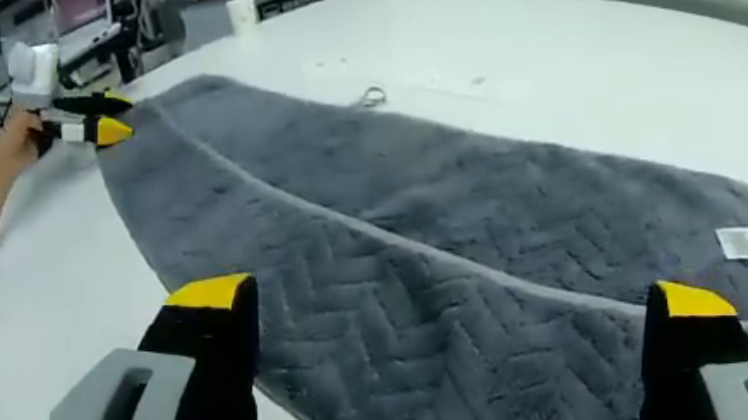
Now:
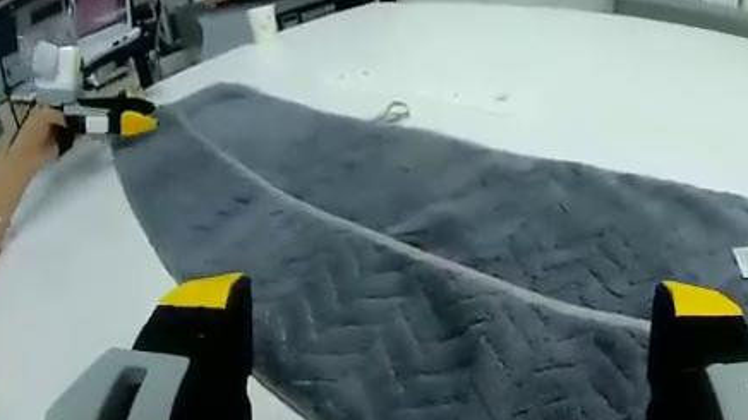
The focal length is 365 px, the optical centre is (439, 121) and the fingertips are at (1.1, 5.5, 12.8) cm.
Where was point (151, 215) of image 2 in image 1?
[132, 209]
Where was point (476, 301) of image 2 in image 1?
[450, 285]
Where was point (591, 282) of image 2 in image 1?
[569, 264]
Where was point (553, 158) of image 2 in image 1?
[530, 140]
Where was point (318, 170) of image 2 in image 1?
[295, 158]
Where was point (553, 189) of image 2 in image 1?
[530, 171]
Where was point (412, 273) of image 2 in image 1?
[385, 257]
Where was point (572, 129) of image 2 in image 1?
[550, 110]
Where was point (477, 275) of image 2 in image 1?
[452, 258]
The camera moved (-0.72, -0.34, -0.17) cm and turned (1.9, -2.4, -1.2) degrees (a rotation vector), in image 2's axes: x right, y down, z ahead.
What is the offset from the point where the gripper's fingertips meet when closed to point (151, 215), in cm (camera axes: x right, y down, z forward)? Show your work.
In image 1: (132, 209)
Lens distortion: too large to triangulate
Estimated depth ≈ 22.4 cm
Right of the camera ≈ -23.8 cm
Down from the camera ≈ 7.7 cm
Offset = (right, down, depth) − fingertips = (-23.8, 7.7, 22.4) − (1.1, 5.5, 12.8) = (-24.9, 2.2, 9.6) cm
Between the fingers? no
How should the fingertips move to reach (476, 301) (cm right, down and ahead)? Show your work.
In image 1: (450, 285)
Lens distortion: too large to triangulate
Estimated depth ≈ 16.1 cm
Right of the camera ≈ 1.8 cm
Down from the camera ≈ 8.8 cm
Offset = (right, down, depth) − fingertips = (1.8, 8.8, 16.1) − (1.1, 5.5, 12.8) = (0.7, 3.3, 3.3) cm
Between the fingers? no
